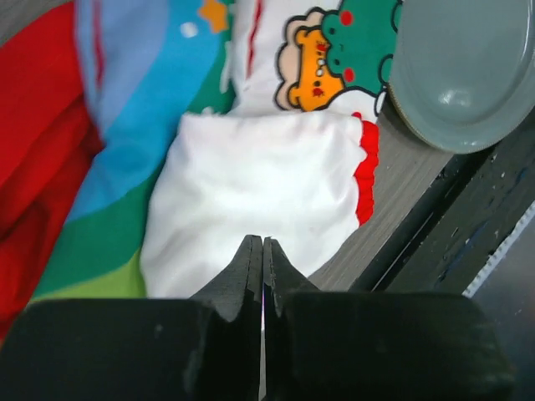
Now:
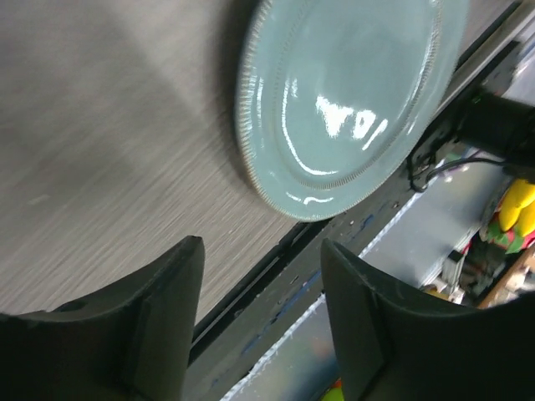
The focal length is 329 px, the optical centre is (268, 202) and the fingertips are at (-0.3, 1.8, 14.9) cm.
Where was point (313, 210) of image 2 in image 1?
[457, 144]
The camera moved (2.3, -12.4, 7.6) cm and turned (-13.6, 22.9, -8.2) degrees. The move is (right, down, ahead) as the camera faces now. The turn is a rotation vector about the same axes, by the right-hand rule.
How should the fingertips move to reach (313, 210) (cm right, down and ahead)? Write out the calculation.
Same point in image 1: (457, 144)
Lens distortion: small
Corrected for the turn = (457, 144) rotated by (13.6, -22.9, 8.2) degrees = (325, 89)
Parallax in y = 89 - 210 = -121 px
Pixels from centre = 89 - 202 = -113 px
Depth = (focal length * move down - pixels from centre * move ahead) / parallax = (329 * (-12.4) - (-113) * 7.6) / (-121) = (-4079.6 - (-858.8)) / (-121) = -3220.8 / (-121) = 26.6 cm
Right of the camera = (x - centre x) * depth / focal length = (313 - 268) * 26.6 / 329 = 3.6 cm
Down from the camera = (y - centre y) * depth / focal length = (210 - 202) * 26.6 / 329 = 0.6 cm
Offset = (right, down, depth) - fingertips = (3.6, 0.6, 26.6) - (-0.3, 1.8, 14.9) = (3.9, -1.2, 11.7) cm
Between the fingers? no
